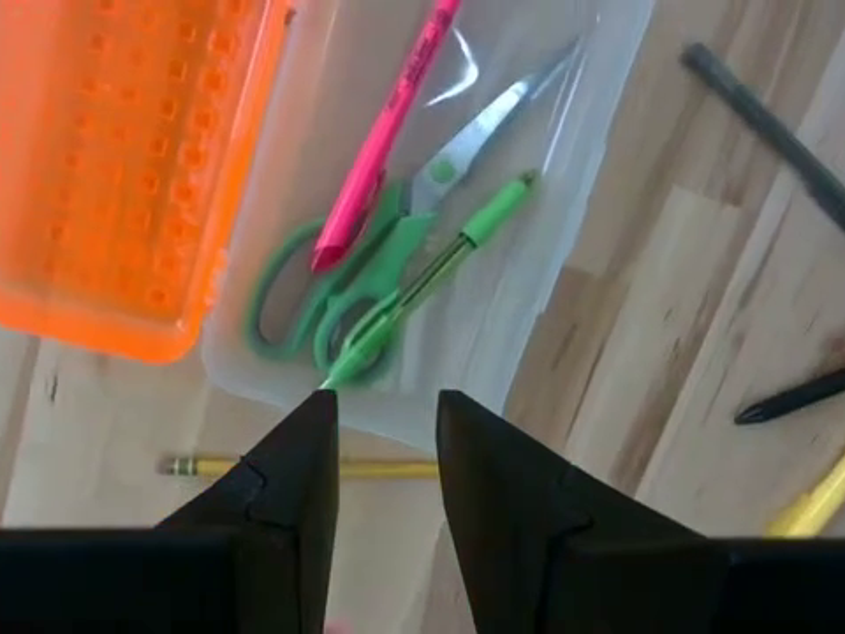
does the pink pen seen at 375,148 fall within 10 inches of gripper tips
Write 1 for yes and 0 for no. 1
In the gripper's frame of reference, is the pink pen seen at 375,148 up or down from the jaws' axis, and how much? 1.7 inches up
